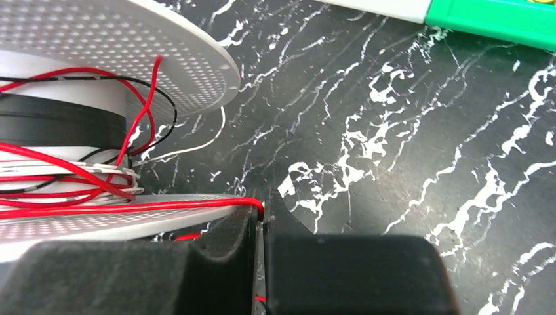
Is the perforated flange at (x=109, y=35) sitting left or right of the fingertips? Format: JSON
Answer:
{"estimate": "left"}
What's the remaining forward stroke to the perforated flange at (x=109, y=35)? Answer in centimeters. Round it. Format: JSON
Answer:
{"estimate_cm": 3}
